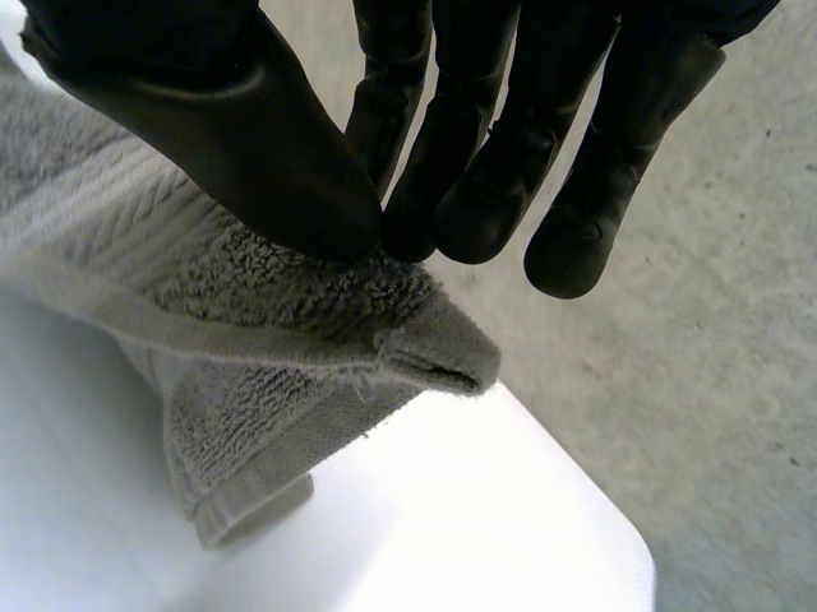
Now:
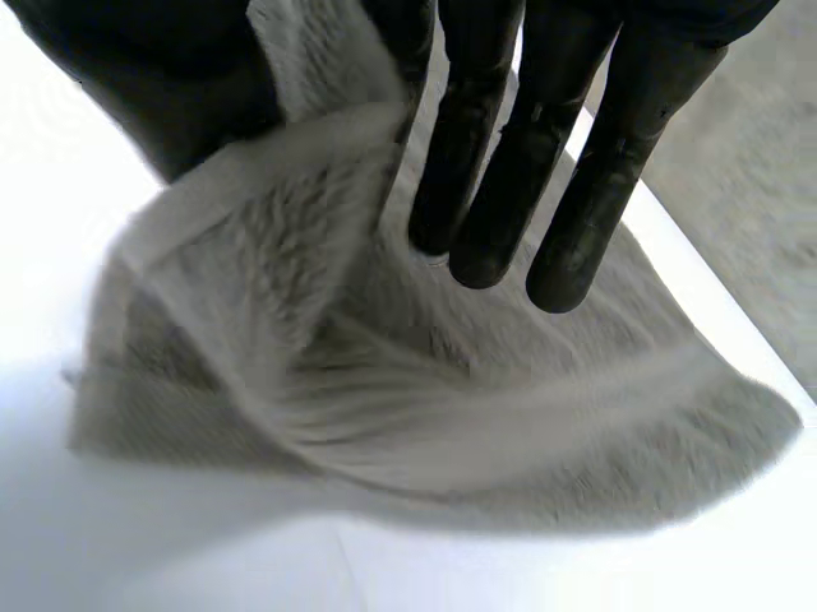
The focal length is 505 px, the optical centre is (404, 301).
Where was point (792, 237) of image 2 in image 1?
[462, 269]
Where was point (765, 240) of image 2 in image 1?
[449, 273]
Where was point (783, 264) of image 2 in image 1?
[461, 287]
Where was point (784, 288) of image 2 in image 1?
[465, 303]
